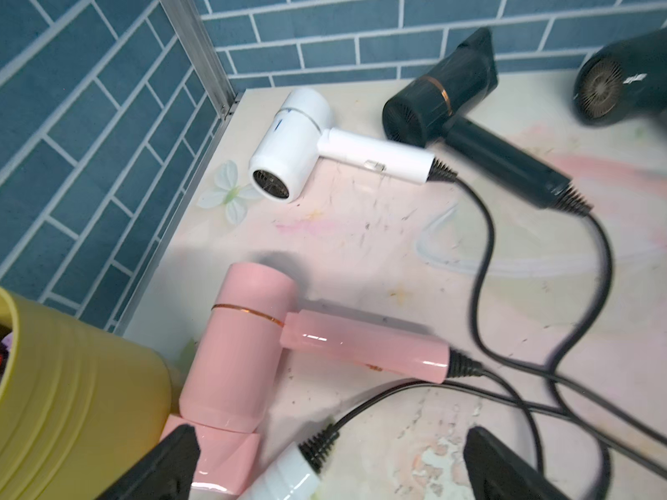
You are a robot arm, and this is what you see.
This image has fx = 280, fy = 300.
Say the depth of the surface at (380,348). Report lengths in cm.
22.2
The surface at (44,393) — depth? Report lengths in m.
0.129
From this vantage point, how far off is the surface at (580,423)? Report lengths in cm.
20.0
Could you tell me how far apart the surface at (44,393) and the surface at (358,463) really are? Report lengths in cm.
19.9
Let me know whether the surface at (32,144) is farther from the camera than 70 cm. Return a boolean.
False
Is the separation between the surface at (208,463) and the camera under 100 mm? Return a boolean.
False
